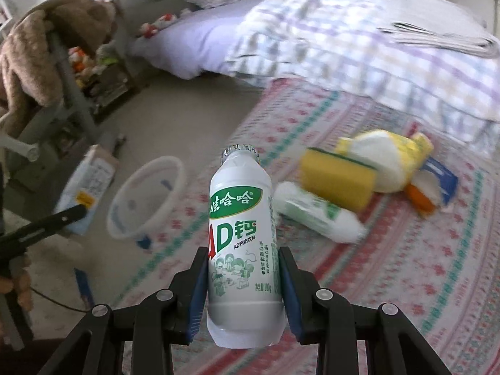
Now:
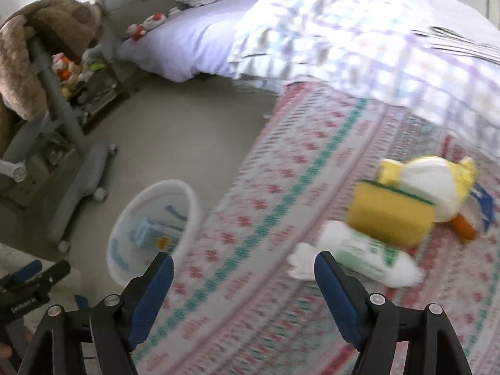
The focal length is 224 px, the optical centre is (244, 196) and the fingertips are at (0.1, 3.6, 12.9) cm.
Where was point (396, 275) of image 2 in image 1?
[339, 228]
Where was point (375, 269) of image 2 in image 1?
[319, 222]
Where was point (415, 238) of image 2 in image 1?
[361, 200]
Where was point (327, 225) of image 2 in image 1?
[280, 185]
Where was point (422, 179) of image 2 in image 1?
[368, 150]
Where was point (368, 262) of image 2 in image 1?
[311, 214]
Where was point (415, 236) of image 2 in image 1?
[359, 197]
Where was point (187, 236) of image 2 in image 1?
[173, 197]
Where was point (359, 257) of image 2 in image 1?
[303, 209]
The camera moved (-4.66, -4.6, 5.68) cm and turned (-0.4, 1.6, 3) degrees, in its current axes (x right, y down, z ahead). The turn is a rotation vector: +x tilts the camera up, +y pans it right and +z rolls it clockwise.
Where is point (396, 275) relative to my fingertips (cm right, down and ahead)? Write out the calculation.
In image 1: (339, 228)
Lens distortion: too large to triangulate
Estimated depth ≈ 15.8 cm
Right of the camera ≈ 13.7 cm
Down from the camera ≈ 7.0 cm
From the fingertips = (right, down, depth) - fingertips = (13.7, 7.0, 15.8) - (0.1, 3.6, 12.9) = (13.6, 3.4, 2.9) cm
Between the fingers? no
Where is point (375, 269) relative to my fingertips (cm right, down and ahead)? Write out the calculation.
In image 1: (319, 222)
Lens distortion: too large to triangulate
Estimated depth ≈ 17.0 cm
Right of the camera ≈ 11.8 cm
Down from the camera ≈ 6.6 cm
From the fingertips = (right, down, depth) - fingertips = (11.8, 6.6, 17.0) - (0.1, 3.6, 12.9) = (11.7, 3.0, 4.1) cm
Between the fingers? no
